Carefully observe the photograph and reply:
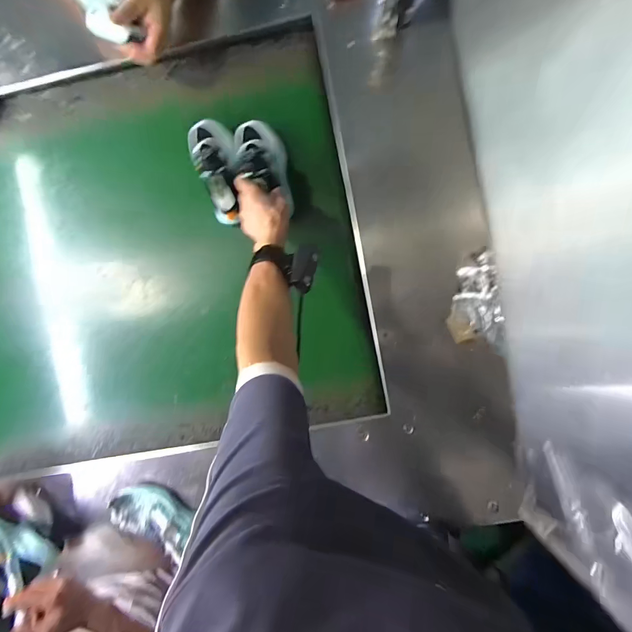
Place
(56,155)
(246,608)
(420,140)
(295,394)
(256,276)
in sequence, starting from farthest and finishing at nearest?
(56,155) > (420,140) > (256,276) > (295,394) > (246,608)

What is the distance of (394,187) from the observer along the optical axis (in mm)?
655

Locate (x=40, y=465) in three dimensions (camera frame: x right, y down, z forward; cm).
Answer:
(-63.1, 34.2, 80.0)

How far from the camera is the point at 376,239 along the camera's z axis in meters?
0.672

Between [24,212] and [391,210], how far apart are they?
0.832m

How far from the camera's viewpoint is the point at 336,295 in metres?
0.678

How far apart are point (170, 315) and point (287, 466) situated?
1.913 ft

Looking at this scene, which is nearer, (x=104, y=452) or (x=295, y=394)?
(x=295, y=394)

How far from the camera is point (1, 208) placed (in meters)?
0.776

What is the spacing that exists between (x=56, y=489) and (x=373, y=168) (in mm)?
913

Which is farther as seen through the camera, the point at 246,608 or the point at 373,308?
the point at 373,308

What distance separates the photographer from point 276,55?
724 mm

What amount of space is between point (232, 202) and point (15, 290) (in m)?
0.645

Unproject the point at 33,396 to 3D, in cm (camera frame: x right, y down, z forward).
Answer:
(-81.4, 23.2, 100.5)

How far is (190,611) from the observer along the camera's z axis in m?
0.182

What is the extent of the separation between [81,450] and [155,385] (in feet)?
0.706

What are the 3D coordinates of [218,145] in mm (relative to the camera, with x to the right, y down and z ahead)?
(-188, -330, 674)

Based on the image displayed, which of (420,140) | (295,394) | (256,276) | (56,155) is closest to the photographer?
(295,394)

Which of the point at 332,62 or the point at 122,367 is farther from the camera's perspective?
the point at 122,367

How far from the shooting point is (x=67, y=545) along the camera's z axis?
29.02 inches

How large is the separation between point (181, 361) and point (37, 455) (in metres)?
0.399

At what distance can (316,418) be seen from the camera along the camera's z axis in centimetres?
70.0

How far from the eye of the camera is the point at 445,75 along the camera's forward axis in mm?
574
